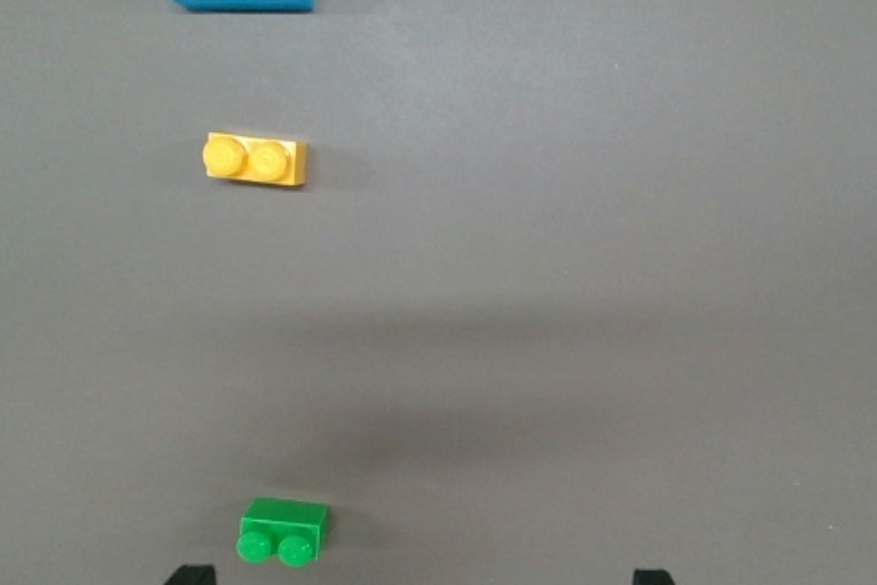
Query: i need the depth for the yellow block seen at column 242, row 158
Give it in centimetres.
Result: 48.7 centimetres
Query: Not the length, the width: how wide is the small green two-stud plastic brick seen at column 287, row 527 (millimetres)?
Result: 66 millimetres
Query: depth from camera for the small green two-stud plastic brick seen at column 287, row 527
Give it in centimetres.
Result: 55.3 centimetres
